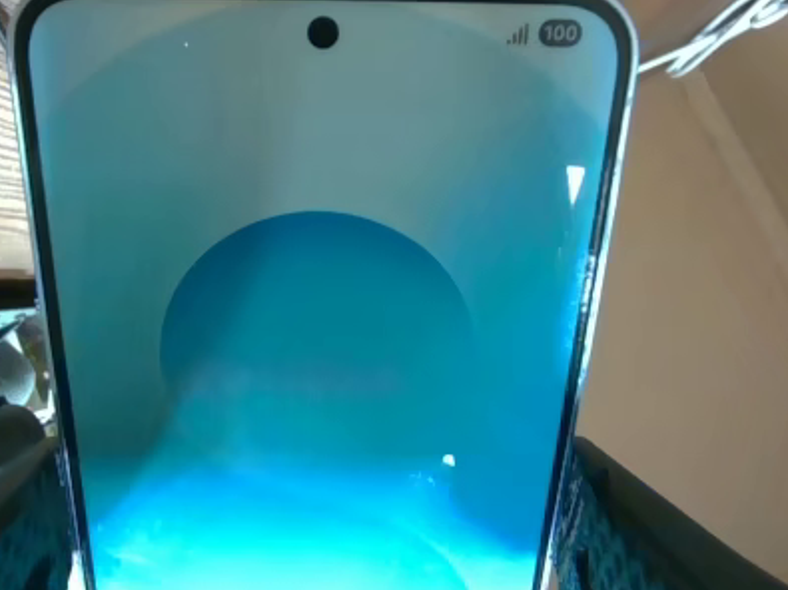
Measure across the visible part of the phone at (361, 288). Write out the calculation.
Real span ≈ 7.0 cm
Opposite edges: (40, 288), (597, 288)
Span in pixels = 597 - 40 = 557 px
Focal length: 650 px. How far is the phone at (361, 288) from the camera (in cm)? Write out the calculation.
Distance from the camera = focal length · real span / span in pixels = 650 · 7.0 / 557 = 8.2 cm
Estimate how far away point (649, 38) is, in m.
0.64
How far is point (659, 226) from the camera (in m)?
0.83
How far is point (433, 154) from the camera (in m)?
0.07
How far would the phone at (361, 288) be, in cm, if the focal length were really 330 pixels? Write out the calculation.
Distance from the camera = focal length · real span / span in pixels = 330 · 7.0 / 557 = 4.1 cm
